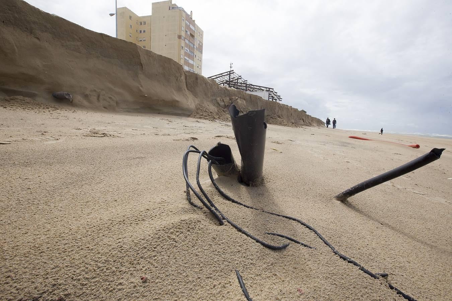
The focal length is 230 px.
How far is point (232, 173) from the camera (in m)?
1.40
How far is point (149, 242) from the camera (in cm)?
92.5
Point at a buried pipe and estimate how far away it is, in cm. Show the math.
Pixel: (391, 174)
Edges: (335, 198), (445, 148)
Apparent span = sqrt((445 - 335)**2 + (198 - 148)**2) = 121 px
Actual span ~ 62.6 cm
Depth = focal length * actual span / apparent span = 230 * 62.6 / 121 = 119.0 cm
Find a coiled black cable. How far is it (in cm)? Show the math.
Pixel: (212, 204)
Edges: (182, 160), (272, 249)
Apparent span = sqrt((272 - 182)**2 + (249 - 160)**2) = 127 px
Actual span ~ 59.9 cm
Depth = focal length * actual span / apparent span = 230 * 59.9 / 127 = 108.5 cm
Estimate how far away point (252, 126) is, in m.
1.27
